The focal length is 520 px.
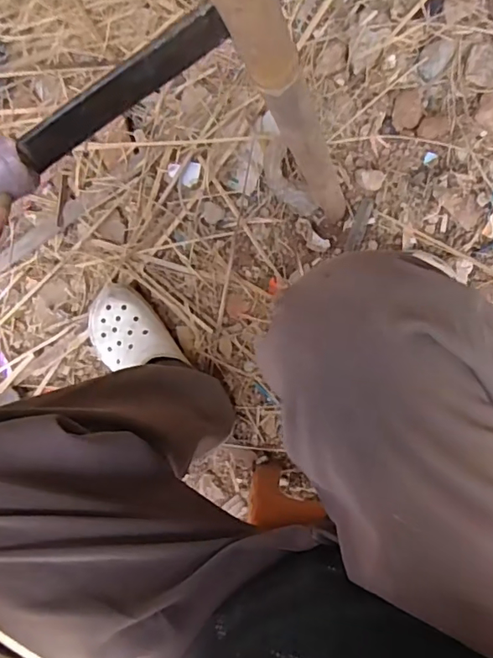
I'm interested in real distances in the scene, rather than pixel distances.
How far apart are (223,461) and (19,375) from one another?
0.34 metres

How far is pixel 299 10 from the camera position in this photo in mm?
768

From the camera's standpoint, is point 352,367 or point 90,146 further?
point 90,146

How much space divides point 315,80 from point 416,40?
14.6cm

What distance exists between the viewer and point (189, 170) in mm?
810

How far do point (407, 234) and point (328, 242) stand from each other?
0.380 ft

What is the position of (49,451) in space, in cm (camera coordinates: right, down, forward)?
(-16.0, 10.0, 43.2)

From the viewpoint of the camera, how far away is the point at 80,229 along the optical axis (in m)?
0.83

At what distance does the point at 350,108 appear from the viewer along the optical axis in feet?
2.48

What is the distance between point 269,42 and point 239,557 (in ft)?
1.30

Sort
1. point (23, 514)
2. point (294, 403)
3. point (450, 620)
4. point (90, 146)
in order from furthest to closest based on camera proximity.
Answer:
point (90, 146) → point (23, 514) → point (450, 620) → point (294, 403)

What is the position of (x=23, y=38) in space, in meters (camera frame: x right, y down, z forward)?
(-0.349, -0.455, 0.843)

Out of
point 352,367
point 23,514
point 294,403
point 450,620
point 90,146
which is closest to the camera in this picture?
point 352,367

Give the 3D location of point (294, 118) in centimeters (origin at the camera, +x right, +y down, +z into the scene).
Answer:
(4.0, -17.3, 43.3)

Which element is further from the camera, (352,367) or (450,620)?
(450,620)

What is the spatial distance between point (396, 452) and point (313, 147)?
336 millimetres

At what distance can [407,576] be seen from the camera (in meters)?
0.33

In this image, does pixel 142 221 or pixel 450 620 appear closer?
pixel 450 620

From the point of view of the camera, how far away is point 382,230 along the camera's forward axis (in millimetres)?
758

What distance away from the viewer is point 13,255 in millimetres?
838

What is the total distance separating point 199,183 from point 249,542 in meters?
0.55

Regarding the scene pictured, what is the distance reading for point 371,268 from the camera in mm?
287

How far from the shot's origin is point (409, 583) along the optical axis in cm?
33.0
